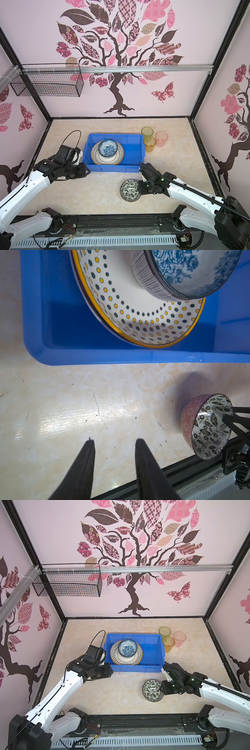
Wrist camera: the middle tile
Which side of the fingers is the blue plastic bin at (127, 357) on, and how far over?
right by 0.6 inches
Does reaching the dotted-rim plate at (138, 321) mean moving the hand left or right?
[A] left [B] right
B
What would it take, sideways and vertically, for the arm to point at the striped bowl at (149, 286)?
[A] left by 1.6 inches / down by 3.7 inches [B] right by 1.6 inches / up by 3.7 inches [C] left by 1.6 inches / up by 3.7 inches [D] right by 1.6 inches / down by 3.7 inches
B
